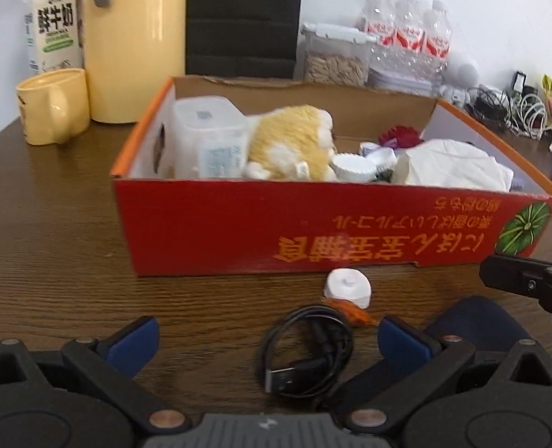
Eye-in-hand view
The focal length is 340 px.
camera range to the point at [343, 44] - 48.1 cm
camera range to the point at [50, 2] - 34.3 cm
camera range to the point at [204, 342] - 17.2 cm
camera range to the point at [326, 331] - 17.0 cm
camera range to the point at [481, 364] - 7.9 cm
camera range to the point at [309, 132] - 21.6 cm
